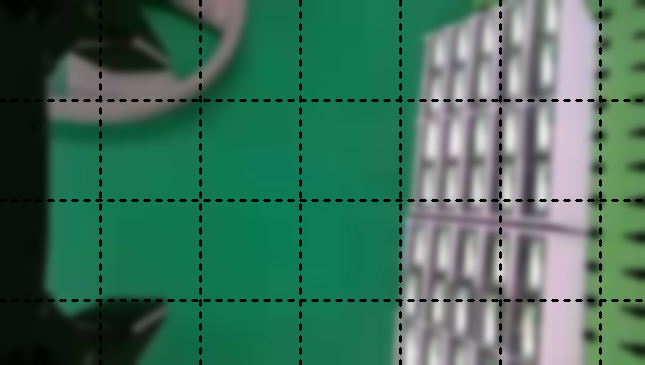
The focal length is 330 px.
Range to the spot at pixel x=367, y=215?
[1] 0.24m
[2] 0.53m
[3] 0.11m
[2] 0.53m

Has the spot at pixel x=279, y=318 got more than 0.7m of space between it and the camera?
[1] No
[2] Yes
[1] No

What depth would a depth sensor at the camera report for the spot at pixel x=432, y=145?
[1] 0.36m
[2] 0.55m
[2] 0.55m

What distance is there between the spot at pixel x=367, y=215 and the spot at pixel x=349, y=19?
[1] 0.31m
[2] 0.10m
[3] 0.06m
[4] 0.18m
[1] 0.31m

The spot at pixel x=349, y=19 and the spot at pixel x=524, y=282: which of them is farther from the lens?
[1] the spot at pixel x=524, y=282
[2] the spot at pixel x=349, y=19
[2] the spot at pixel x=349, y=19

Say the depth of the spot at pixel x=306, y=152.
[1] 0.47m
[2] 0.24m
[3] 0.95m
[1] 0.47m

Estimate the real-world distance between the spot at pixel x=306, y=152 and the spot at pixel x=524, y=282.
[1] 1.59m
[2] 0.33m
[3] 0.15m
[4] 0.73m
[2] 0.33m

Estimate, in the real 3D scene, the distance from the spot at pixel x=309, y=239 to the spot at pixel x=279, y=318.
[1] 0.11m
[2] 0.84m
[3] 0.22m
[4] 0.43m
[1] 0.11m

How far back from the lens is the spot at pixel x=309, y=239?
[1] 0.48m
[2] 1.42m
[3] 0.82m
[1] 0.48m

